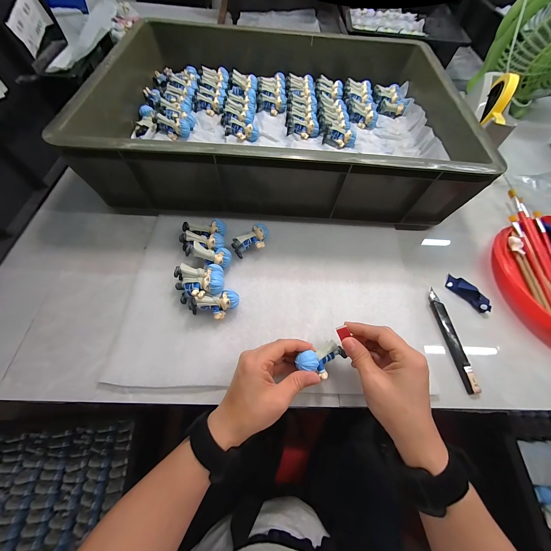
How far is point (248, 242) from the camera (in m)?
0.345
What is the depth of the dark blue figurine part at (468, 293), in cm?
34.8
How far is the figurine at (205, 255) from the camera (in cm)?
33.3
